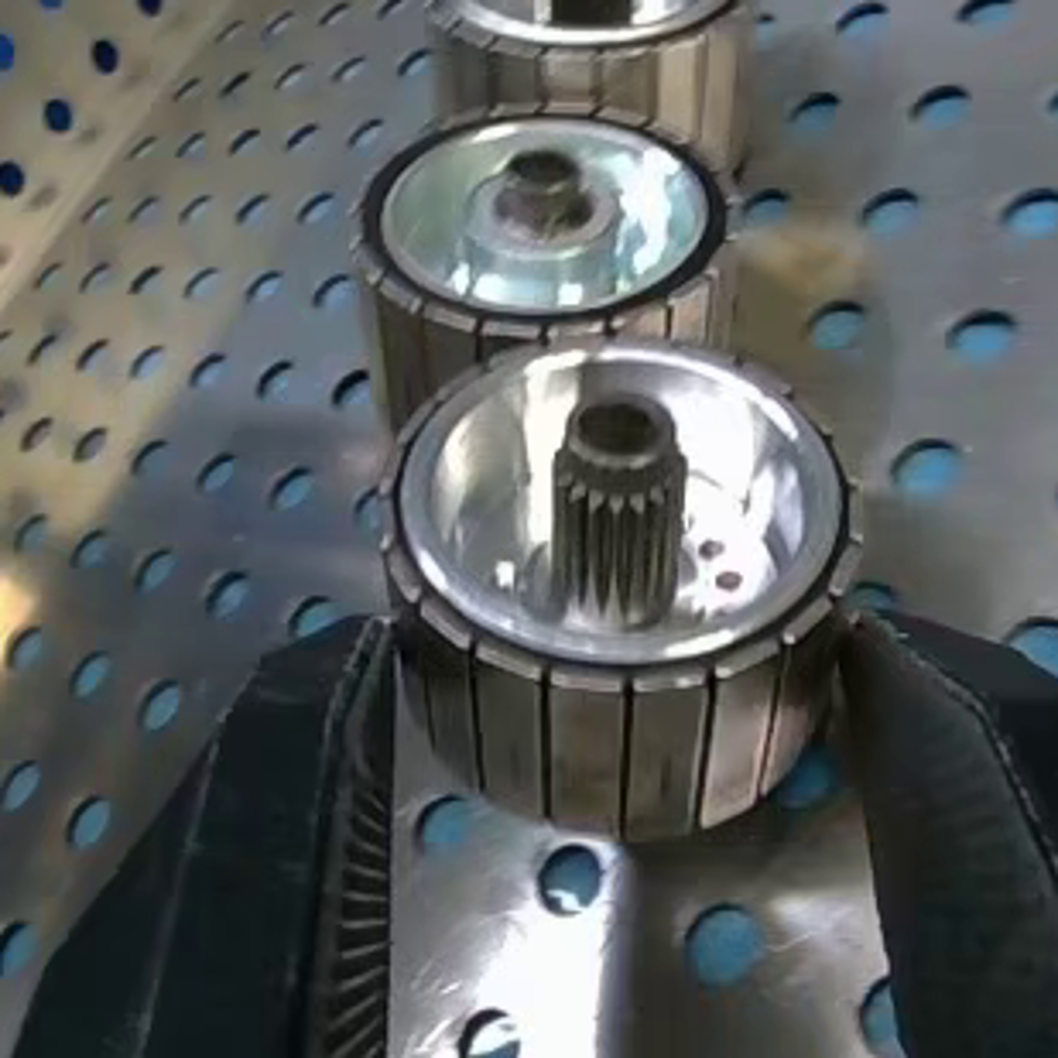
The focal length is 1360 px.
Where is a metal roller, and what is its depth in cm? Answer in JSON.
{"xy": [621, 546], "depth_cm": 9.4}
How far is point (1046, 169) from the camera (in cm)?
13.8
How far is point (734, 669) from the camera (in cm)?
9.1
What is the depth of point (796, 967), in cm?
10.6
